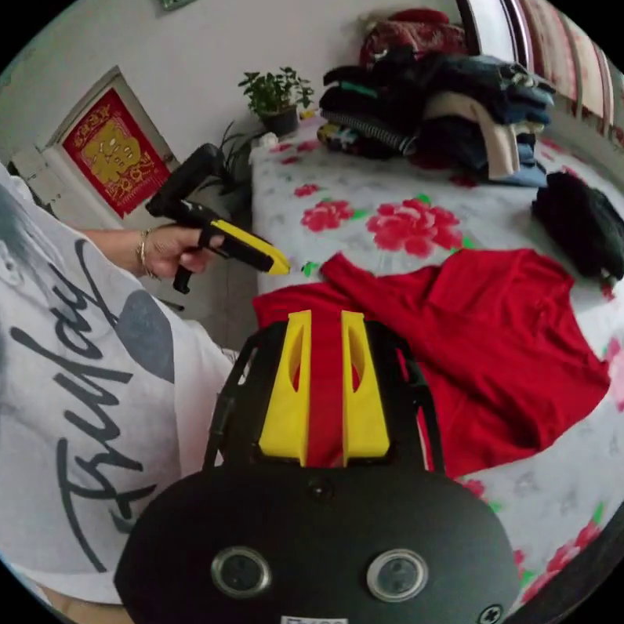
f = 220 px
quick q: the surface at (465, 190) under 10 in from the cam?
nope
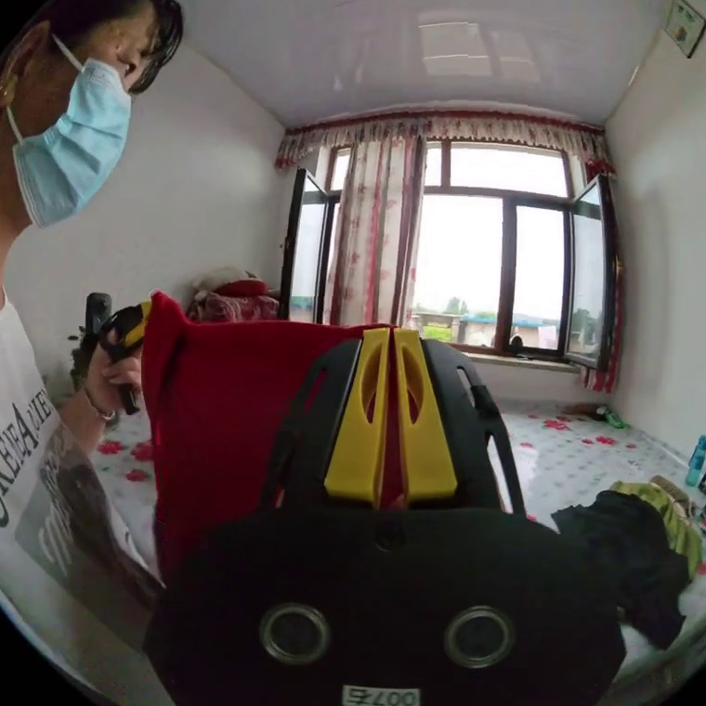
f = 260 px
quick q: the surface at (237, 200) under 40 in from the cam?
nope
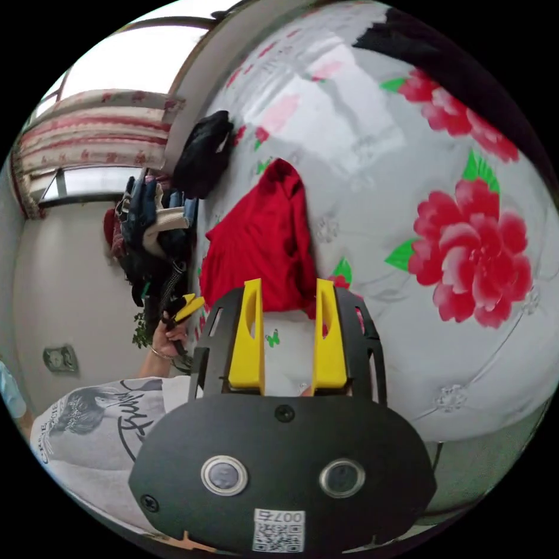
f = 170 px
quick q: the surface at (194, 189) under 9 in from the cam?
nope
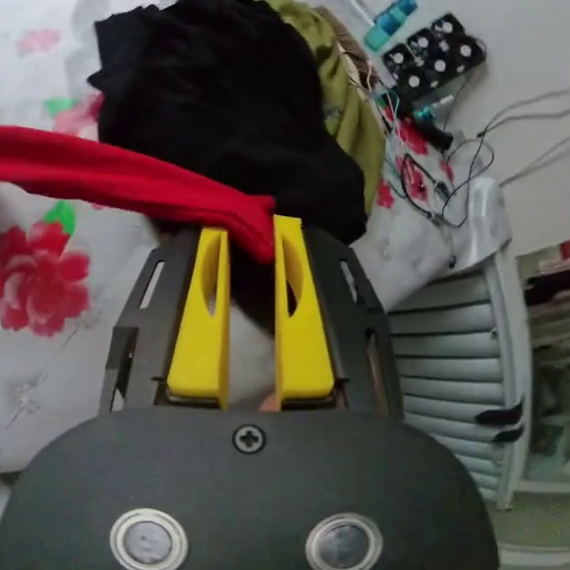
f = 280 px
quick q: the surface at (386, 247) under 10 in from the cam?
nope
